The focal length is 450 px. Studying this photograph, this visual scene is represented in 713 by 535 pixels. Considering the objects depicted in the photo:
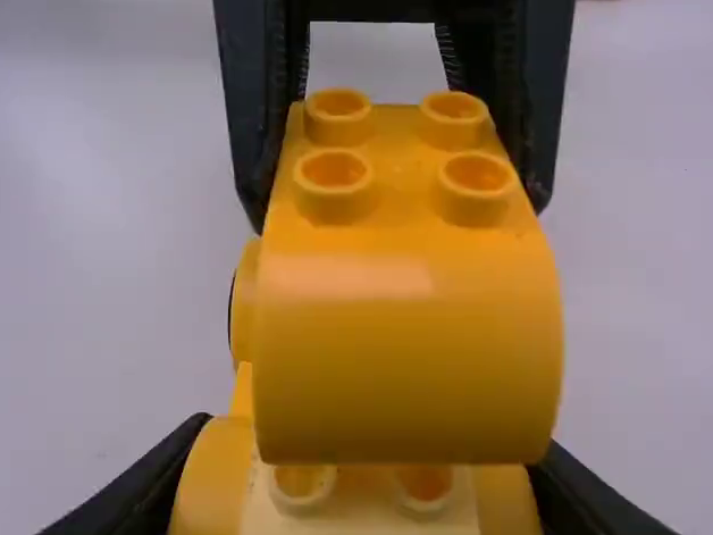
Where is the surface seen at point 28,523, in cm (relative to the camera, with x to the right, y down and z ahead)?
(-6.9, 5.4, 9.2)

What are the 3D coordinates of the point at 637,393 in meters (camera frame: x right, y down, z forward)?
(0.076, 0.034, 0.119)

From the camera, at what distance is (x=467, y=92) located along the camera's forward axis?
0.09m

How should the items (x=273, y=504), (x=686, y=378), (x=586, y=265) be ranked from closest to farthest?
(x=273, y=504), (x=686, y=378), (x=586, y=265)

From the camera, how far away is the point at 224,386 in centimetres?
11.5

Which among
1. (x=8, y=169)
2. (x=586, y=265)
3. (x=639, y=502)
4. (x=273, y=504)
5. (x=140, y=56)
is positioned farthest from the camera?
(x=140, y=56)

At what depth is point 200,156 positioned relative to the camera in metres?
0.18

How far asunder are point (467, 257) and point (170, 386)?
95mm

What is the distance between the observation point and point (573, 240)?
160mm

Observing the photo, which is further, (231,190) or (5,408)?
(231,190)

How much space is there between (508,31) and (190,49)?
24.5cm

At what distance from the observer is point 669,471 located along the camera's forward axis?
10.5cm

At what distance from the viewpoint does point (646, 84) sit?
0.835ft

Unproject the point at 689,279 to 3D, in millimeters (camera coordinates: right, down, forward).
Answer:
(113, 4, 149)

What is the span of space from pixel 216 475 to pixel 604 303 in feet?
0.41

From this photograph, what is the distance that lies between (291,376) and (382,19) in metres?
0.11

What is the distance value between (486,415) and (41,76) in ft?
0.90

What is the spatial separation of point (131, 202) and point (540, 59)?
0.488 feet

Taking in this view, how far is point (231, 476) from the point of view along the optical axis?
0.215ft

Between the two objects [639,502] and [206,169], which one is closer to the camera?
[639,502]

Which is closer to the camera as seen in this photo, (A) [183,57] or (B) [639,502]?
(B) [639,502]

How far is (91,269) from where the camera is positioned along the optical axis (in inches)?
5.51

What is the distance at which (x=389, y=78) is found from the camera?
243mm
